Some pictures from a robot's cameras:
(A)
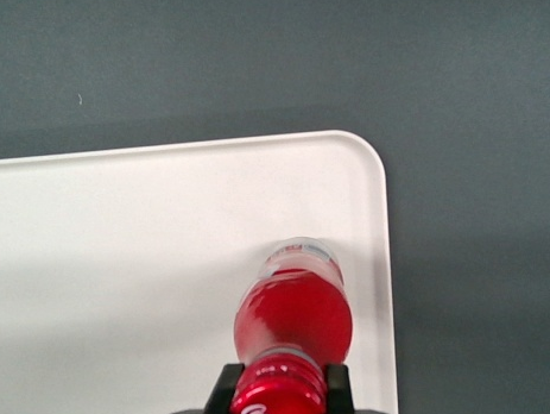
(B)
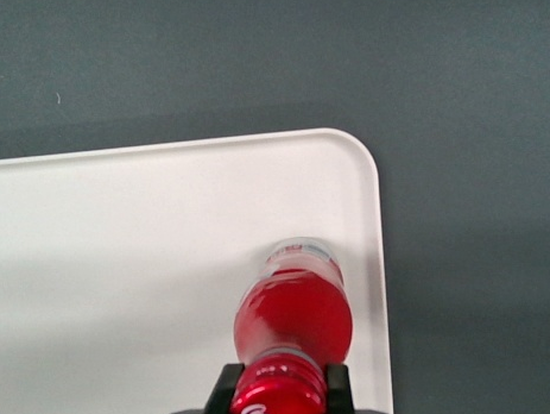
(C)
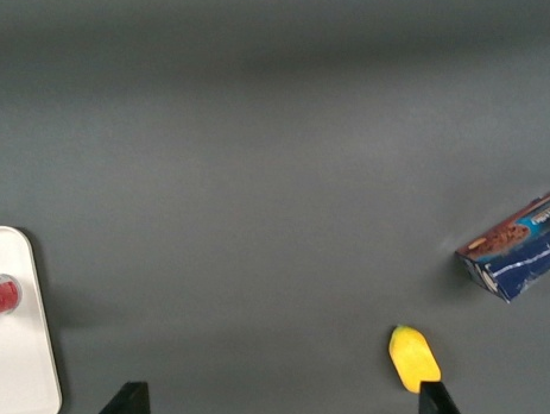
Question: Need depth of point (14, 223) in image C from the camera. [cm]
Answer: 61.3 cm

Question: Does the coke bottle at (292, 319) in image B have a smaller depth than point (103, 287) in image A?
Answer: yep

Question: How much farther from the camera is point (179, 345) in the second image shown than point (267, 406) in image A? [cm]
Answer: 20.2 cm

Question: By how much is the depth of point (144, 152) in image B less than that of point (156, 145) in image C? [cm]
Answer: 28.3 cm

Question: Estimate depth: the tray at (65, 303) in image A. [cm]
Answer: 33.7 cm

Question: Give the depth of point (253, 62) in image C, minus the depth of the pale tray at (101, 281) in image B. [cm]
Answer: 25.7 cm

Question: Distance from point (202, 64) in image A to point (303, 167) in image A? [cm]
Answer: 9.5 cm

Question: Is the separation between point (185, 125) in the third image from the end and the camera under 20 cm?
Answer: nope

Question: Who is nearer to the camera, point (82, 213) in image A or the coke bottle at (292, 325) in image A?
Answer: the coke bottle at (292, 325) in image A

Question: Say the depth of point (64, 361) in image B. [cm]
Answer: 32.7 cm

